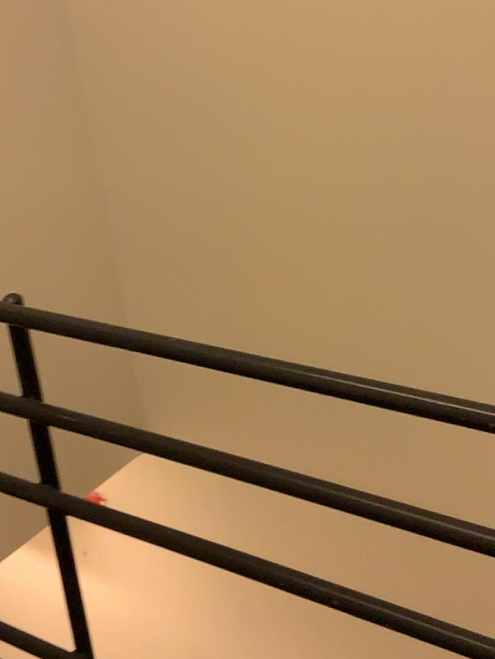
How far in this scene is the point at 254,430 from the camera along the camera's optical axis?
334 centimetres

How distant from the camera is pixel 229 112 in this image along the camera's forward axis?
113 inches

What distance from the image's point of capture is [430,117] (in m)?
2.52

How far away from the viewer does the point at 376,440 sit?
3104 millimetres

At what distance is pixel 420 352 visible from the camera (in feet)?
9.26

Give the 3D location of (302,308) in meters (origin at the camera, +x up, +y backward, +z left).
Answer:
(0.06, -3.00, -0.16)

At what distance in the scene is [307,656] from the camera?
3.70 metres

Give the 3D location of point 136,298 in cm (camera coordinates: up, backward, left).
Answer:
(10, -335, 35)

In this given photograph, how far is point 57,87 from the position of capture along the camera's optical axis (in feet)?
10.2

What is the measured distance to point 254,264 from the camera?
10.0ft

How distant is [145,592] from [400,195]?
2.19 meters

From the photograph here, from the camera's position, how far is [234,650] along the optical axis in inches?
154

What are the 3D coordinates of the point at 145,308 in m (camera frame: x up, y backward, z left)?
(0.07, -3.34, 0.32)
